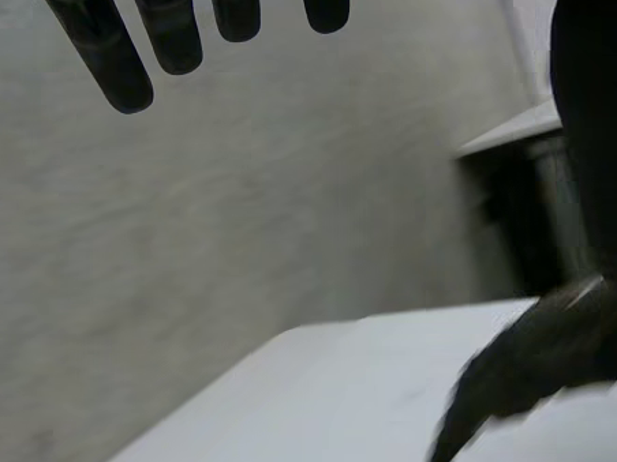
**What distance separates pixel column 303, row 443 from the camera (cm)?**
About 55.8 cm from the camera.

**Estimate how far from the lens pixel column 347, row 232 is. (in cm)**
Approximately 120.3 cm.

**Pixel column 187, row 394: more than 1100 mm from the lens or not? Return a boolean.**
False

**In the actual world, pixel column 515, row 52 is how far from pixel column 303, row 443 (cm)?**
About 238.8 cm.

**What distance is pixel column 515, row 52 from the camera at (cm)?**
The camera is 245.9 cm from pixel column 515, row 52.

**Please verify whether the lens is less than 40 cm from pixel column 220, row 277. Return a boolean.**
False

